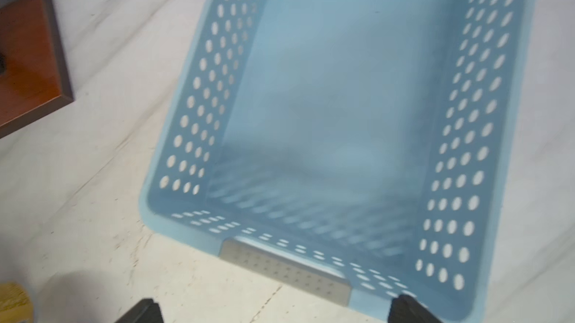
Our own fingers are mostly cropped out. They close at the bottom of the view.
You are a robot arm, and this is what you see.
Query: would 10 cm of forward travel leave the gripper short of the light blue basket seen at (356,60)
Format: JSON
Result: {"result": true}
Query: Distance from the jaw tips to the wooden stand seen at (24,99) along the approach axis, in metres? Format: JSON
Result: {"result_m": 0.221}
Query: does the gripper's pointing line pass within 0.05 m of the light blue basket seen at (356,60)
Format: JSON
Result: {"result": false}
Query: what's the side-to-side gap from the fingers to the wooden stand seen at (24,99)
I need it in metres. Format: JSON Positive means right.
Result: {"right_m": -0.287}
